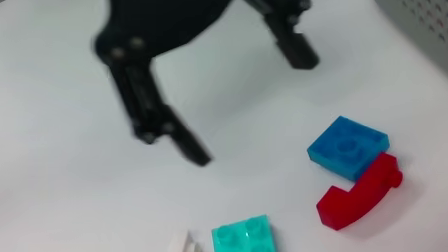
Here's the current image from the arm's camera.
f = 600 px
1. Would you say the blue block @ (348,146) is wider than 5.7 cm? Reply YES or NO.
NO.
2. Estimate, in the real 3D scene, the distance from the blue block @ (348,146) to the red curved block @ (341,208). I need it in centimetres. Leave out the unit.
4.3
